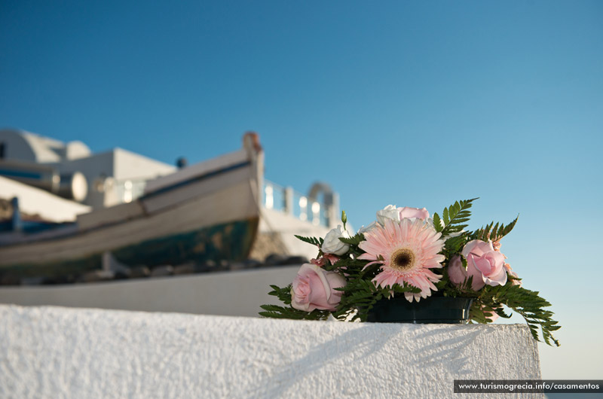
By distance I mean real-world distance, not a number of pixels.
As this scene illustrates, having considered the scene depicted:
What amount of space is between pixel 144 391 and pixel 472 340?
73 centimetres

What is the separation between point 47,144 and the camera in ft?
55.4

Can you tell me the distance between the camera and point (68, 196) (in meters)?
13.5

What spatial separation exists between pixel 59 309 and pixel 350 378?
1.55 feet

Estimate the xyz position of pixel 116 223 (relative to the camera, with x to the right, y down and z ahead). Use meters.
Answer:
(-2.57, 0.34, 6.70)

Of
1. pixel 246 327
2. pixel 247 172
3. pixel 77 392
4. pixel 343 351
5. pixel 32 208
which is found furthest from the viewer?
pixel 32 208

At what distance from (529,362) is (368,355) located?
23.7 inches

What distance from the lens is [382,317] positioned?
111 centimetres

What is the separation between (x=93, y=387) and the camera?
533mm

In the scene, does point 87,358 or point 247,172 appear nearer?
point 87,358

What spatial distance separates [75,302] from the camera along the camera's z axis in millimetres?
5211

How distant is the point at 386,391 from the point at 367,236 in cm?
35

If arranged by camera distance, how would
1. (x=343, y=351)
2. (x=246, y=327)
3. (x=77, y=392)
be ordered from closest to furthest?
1. (x=77, y=392)
2. (x=246, y=327)
3. (x=343, y=351)

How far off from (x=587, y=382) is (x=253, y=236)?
18.7 ft

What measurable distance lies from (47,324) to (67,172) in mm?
16247

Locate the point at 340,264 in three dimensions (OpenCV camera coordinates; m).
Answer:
(0.09, 0.15, 1.15)

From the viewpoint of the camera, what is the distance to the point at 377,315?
1124 millimetres

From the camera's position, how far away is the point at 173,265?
22.0 feet

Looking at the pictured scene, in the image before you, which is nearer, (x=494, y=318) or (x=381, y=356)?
(x=381, y=356)

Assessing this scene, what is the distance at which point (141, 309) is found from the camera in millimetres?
4832

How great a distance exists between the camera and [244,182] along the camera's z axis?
6.45 meters

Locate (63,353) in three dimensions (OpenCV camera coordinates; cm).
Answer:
(-26, 17, 52)

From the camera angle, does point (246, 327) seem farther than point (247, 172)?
No
